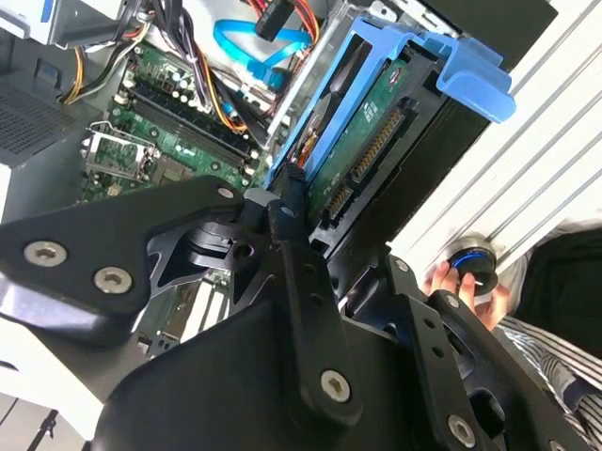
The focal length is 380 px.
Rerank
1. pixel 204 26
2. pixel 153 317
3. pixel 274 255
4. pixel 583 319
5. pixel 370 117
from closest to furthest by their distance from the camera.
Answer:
pixel 274 255
pixel 370 117
pixel 204 26
pixel 153 317
pixel 583 319

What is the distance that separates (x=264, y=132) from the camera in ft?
1.12

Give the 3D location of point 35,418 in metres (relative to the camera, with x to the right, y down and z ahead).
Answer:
(-0.933, 0.690, 1.303)

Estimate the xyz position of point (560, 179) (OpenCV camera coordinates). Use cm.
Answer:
(31.5, -5.3, 44.6)

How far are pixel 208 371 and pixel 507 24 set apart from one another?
0.786 feet

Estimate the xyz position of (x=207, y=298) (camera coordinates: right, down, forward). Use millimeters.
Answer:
(-123, 100, 502)

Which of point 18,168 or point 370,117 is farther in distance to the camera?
point 18,168

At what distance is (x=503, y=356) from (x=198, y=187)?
0.315ft

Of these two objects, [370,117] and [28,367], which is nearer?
[28,367]

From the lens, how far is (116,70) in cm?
38.0

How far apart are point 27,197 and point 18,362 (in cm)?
33.3

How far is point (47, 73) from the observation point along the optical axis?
0.39 m

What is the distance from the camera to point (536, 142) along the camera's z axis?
0.42 metres

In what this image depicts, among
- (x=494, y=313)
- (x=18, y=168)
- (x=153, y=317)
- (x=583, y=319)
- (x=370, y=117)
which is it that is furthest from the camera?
(x=583, y=319)

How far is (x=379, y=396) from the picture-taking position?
0.07m

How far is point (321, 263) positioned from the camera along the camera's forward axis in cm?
9.5

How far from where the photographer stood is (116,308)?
6.3 centimetres

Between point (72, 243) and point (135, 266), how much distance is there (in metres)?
0.01

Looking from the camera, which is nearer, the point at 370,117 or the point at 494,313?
the point at 370,117

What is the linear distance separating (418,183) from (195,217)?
7.0cm

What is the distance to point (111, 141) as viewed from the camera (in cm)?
41.7

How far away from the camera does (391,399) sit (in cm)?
7.4

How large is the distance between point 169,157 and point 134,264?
0.38 metres
